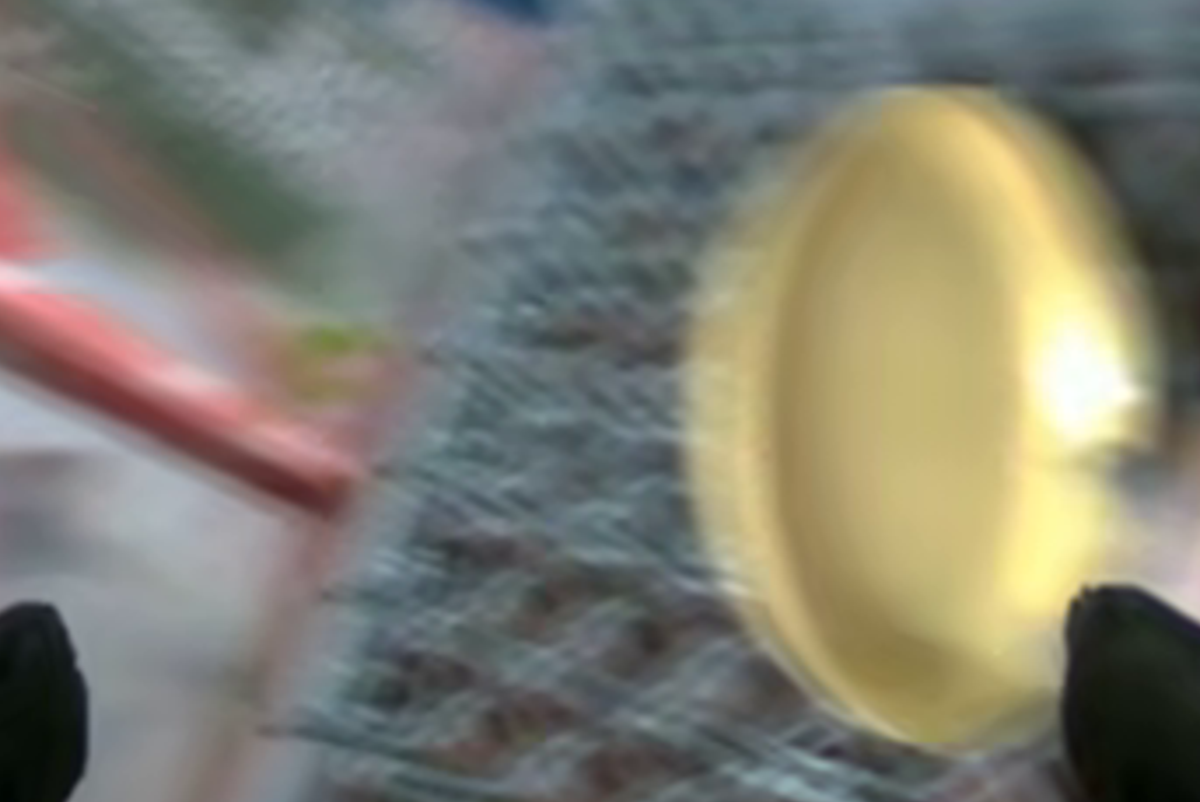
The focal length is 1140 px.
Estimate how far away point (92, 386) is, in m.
0.509
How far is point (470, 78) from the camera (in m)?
0.654
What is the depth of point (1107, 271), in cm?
35.6
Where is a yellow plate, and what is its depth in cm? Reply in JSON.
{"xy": [921, 404], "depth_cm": 33.9}
